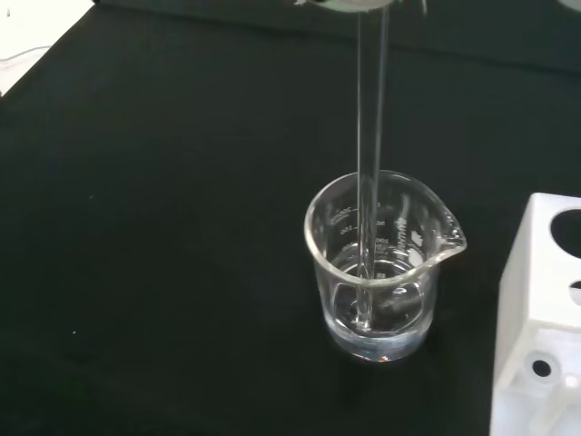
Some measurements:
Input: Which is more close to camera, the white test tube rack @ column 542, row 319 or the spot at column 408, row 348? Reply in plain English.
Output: The white test tube rack @ column 542, row 319 is in front.
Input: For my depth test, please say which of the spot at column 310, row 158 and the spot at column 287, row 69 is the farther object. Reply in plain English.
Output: I think the spot at column 287, row 69.
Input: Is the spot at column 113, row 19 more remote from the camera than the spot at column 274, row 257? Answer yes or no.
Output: yes
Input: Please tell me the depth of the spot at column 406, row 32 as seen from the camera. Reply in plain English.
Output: Around 50.5 cm.
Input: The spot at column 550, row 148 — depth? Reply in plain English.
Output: Estimated at 40.3 cm.
